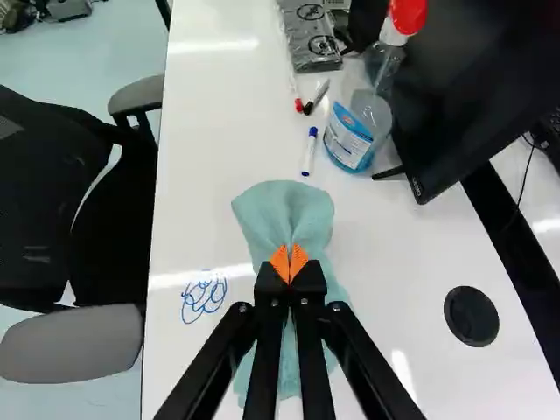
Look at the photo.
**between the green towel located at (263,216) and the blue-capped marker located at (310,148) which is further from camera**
the blue-capped marker

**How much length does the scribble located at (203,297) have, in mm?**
75 millimeters

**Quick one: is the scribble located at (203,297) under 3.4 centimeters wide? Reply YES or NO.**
NO

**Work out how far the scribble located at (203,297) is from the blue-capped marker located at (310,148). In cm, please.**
33.7 centimeters

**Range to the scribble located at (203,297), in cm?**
33.2 centimeters

